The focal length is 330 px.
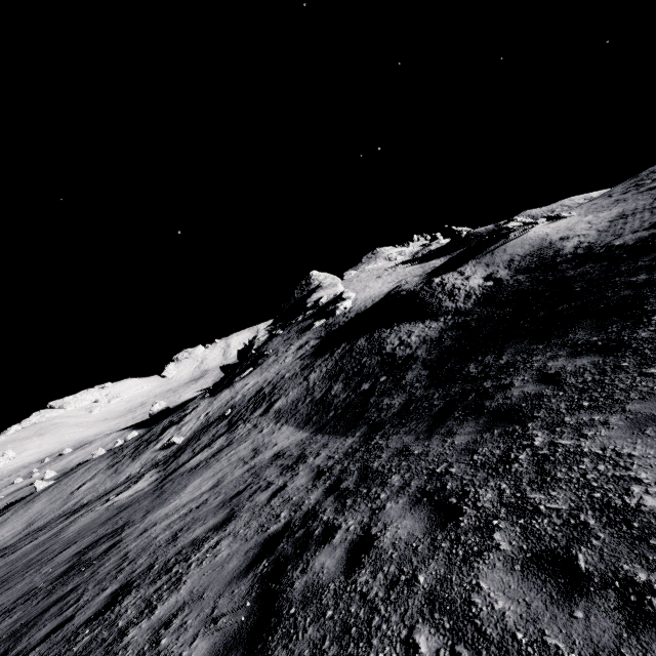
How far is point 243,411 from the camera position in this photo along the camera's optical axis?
23062mm

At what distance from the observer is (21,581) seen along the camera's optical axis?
9742mm

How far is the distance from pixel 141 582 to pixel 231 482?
4640 mm

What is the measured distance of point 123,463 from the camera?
27.1 meters

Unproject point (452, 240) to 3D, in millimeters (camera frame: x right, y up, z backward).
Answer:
(23932, 16841, -63031)

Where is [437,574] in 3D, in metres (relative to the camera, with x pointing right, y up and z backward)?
(0.90, -2.02, -2.69)

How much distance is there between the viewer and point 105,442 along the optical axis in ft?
235

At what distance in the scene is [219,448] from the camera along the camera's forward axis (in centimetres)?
1683

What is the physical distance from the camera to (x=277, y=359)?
38125mm

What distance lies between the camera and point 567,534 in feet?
7.98

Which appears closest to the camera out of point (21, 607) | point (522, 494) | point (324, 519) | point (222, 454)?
point (522, 494)

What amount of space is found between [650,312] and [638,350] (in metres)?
1.86

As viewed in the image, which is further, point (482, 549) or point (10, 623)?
point (10, 623)

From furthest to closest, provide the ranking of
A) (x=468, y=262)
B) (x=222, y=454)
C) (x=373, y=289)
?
(x=373, y=289) → (x=468, y=262) → (x=222, y=454)

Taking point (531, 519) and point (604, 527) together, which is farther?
point (531, 519)

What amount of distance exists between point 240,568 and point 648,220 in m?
18.2

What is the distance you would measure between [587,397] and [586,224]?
62.5ft

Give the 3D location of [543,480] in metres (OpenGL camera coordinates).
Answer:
(2.07, -1.46, -3.15)

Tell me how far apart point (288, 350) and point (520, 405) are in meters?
36.0

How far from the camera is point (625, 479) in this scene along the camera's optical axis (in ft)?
8.73

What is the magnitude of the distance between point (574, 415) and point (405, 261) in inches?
2755

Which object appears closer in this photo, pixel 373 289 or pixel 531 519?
pixel 531 519

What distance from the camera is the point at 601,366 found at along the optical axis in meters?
4.88
